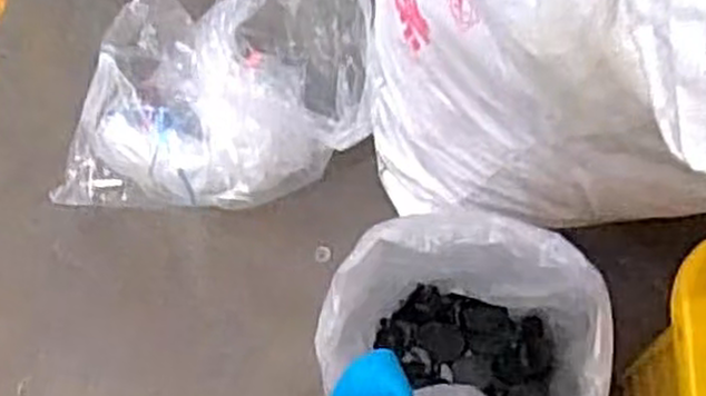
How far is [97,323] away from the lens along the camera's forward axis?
905 mm

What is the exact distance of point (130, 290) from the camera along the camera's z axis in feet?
3.043

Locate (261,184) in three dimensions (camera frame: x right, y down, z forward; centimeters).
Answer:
(-9.5, -1.4, 87.7)

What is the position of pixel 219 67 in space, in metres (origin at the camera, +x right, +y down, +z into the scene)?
(-0.131, -0.127, 0.840)

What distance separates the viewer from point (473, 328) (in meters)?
0.878

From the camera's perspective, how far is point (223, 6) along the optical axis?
84.6cm

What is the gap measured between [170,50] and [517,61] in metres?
0.488

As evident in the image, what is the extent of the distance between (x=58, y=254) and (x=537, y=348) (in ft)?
1.681

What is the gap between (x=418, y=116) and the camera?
0.789 metres

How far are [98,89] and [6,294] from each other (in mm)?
244

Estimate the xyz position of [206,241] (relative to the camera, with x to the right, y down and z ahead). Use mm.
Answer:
(-165, 49, 957)

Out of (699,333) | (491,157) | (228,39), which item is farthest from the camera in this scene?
(228,39)

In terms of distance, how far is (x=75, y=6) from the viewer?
1.023 metres

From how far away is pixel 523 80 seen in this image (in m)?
0.573

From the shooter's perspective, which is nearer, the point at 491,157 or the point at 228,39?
the point at 491,157

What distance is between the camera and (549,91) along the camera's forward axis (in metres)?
0.553

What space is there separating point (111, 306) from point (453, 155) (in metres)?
0.402

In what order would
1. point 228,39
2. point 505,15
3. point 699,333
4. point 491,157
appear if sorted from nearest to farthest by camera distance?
1. point 505,15
2. point 699,333
3. point 491,157
4. point 228,39

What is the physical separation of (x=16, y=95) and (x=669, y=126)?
79.1 cm

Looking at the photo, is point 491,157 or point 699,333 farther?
point 491,157

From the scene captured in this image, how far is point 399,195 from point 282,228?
0.134m

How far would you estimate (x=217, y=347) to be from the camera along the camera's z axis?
35.88 inches

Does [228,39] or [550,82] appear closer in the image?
[550,82]
